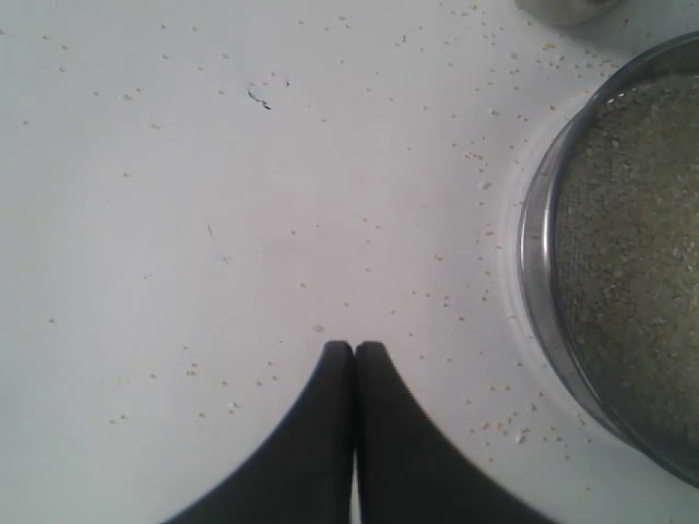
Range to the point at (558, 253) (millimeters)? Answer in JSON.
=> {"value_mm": 270}
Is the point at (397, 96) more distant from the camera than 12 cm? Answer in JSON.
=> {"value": true}
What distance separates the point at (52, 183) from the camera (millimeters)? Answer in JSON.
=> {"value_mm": 258}
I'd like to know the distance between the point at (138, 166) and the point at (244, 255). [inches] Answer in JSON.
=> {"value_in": 2.7}
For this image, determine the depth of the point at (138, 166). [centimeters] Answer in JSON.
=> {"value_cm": 26.3}
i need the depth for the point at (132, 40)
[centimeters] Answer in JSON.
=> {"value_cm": 27.2}
